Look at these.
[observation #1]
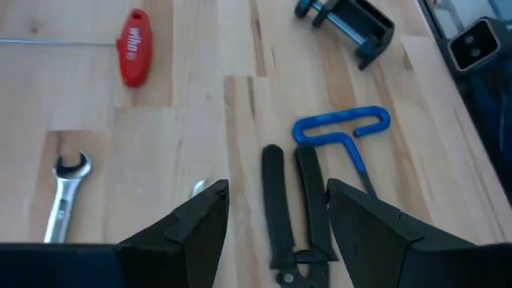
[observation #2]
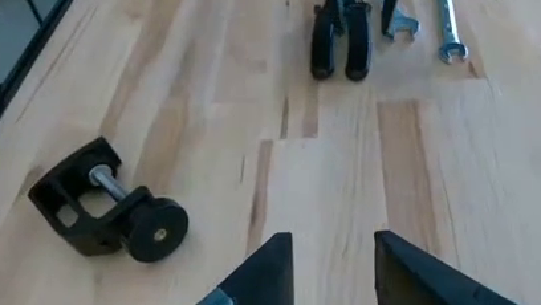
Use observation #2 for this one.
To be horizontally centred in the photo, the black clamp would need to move right.
